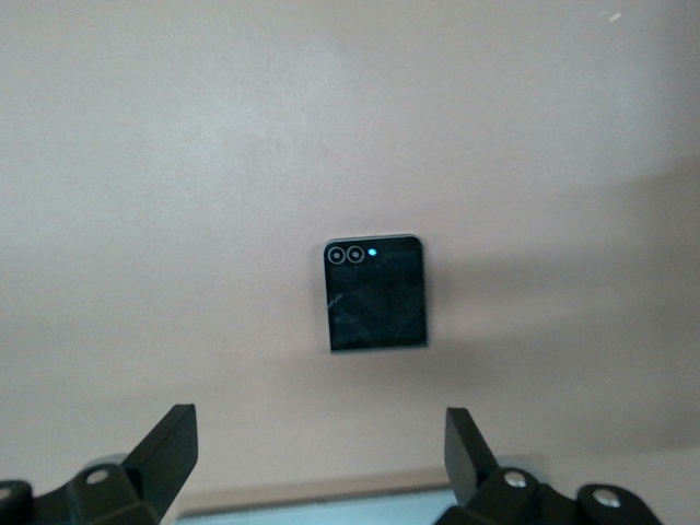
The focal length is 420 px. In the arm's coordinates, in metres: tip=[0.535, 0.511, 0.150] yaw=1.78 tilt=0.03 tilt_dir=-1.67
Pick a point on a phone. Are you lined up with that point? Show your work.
Phone: pixel (375, 276)
Spot straight below the gripper: (342, 324)
Offset right in the picture ≈ 0.025 m
Offset up in the picture ≈ 0.035 m
Picture right, in the arm's axes = (cos(yaw), sin(yaw)) = (cos(1.78), sin(1.78)) = (-0.208, 0.978)
Picture up, in the arm's axes = (-sin(yaw), cos(yaw)) = (-0.978, -0.208)
Move = offset right * picture right + offset up * picture up = 0.025 * (-0.208, 0.978) + 0.035 * (-0.978, -0.208) = (-0.039, 0.017) m
New position = tip + move = (0.535, 0.511) + (-0.039, 0.017) = (0.496, 0.528) m
Distance to move = sqrt((-0.039)^2 + 0.017^2) = 0.043 m
Lined up (within 0.02 m)? 0.043 >= 0.02, so no
